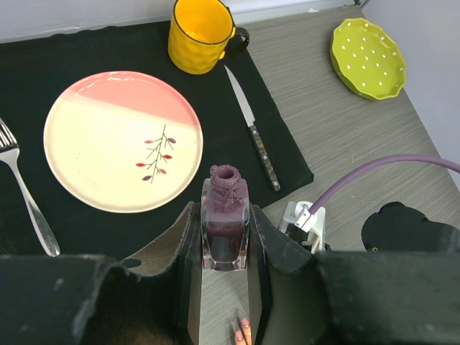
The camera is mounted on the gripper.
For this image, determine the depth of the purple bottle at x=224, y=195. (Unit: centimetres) 11.6 cm
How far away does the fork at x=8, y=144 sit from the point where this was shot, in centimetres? 34.5 cm
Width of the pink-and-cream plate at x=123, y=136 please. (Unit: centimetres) 20.9 cm
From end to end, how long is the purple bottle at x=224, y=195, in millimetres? 48 mm
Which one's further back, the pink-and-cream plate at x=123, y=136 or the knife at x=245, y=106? The knife
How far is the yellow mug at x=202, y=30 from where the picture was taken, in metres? 0.455 m
